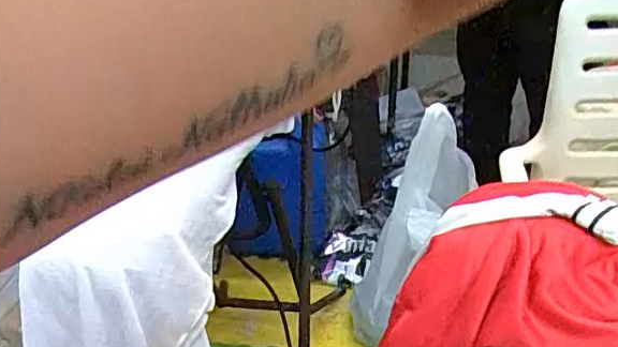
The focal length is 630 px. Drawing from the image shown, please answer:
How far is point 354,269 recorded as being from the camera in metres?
1.648

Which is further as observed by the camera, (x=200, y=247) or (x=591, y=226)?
(x=200, y=247)

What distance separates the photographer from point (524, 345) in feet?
1.680

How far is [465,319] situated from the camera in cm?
54.9

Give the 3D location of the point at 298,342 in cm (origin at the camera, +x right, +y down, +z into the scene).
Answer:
(-2.3, 37.5, 137.6)

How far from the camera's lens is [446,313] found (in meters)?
0.560

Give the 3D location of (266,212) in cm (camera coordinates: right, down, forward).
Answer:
(-7.6, 6.9, 111.2)

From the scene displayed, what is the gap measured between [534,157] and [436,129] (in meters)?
0.426

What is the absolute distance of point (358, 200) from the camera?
193.9 centimetres

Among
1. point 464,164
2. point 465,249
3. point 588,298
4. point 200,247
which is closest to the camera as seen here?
point 588,298

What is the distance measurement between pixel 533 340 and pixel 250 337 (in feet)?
3.226

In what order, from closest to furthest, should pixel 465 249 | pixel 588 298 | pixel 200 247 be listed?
pixel 588 298, pixel 465 249, pixel 200 247

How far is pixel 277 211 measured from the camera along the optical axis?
1.119 m

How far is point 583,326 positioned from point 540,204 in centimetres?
11.1

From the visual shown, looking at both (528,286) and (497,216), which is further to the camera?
(497,216)

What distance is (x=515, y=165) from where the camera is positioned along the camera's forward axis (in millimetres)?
865

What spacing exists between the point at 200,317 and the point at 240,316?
0.684m

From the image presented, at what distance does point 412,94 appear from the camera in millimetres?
2314

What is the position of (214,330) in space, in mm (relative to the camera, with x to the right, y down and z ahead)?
(-221, 365, 1430)

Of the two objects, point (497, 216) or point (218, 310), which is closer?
point (497, 216)

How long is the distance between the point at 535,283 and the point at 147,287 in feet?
1.335

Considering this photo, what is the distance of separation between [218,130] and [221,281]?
147.4 cm

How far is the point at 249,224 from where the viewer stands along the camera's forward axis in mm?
1137
